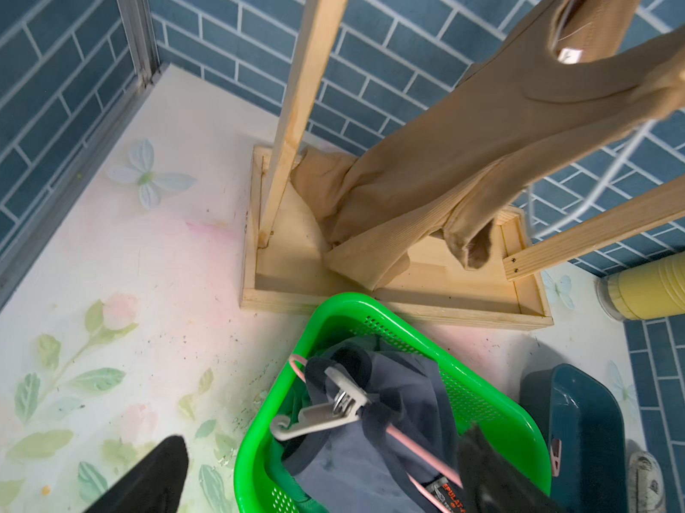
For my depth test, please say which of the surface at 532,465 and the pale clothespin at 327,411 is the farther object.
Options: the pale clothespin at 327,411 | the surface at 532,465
the surface at 532,465
